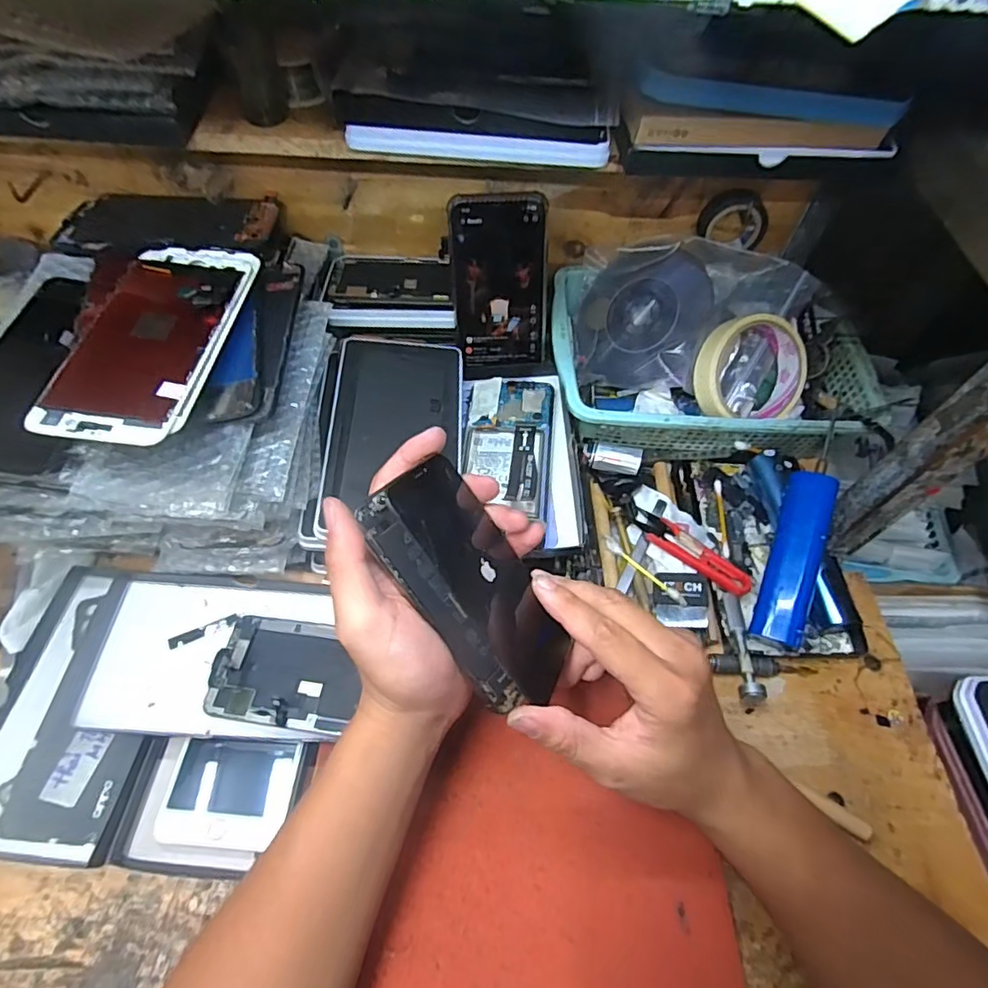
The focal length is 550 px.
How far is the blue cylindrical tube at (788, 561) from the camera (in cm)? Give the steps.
Edge pixels: (816, 472), (773, 644)
Actual size ≈ 13.3 cm
Size in pixels = sqrt((816 - 773)^2 + (644 - 472)^2) = 177 px
Depth = focal length * actual size / size in pixels = 550 * 13.3 / 177 = 41.3 cm
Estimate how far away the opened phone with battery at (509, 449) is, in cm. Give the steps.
Edge pixels: (538, 381), (529, 516)
Actual size ≈ 10.9 cm
Size in pixels = sqrt((538 - 529)^2 + (516 - 381)^2) = 135 px
Depth = focal length * actual size / size in pixels = 550 * 10.9 / 135 = 44.4 cm
